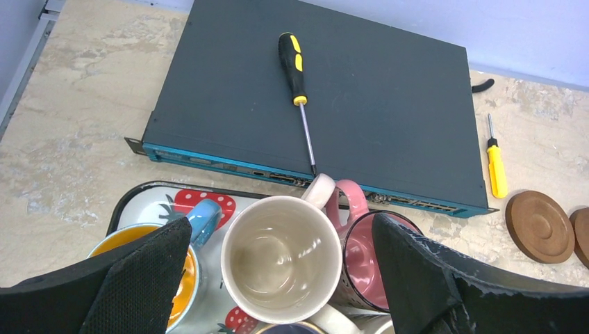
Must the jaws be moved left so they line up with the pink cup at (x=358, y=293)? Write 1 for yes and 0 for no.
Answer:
0
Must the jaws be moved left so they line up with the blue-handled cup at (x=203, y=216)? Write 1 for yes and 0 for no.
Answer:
1
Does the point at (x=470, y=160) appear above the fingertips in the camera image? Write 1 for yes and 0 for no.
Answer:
1.
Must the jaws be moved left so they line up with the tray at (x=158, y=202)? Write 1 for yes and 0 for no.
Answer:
1
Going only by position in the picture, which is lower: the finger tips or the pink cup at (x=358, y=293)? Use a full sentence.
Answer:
In the picture, the pink cup at (x=358, y=293) appears lower than the finger tips.
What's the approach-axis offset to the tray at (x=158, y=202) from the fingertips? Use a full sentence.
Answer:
The tray at (x=158, y=202) lies ahead of the gripper tips, along the gripper axis, by 124 millimetres.
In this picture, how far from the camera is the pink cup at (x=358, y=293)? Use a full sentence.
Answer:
The depth of the pink cup at (x=358, y=293) is 238 millimetres.
